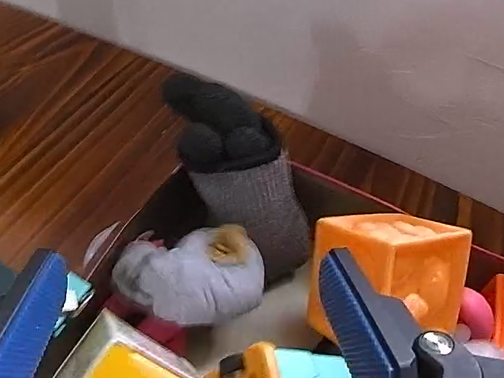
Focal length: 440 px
Find an orange cube. Give the pixel, then the depth in m. Answer: x=395, y=265, 0.154 metres
Point to a wooden table, then give the depth in m. Answer: x=57, y=121, 0.344 metres
